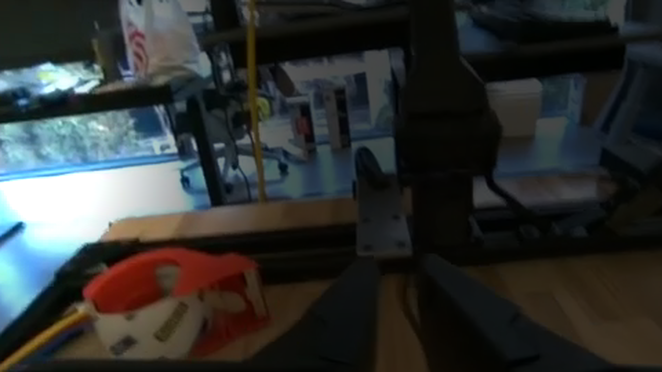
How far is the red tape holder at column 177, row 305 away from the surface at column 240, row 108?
240.4 cm
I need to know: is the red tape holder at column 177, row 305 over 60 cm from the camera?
No
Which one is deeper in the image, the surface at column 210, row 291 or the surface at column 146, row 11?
The surface at column 146, row 11
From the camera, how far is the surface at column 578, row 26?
72.0 cm
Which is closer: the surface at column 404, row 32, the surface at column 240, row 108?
The surface at column 404, row 32
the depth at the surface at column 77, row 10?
276.4 cm
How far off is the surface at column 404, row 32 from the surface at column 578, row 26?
28.4 cm
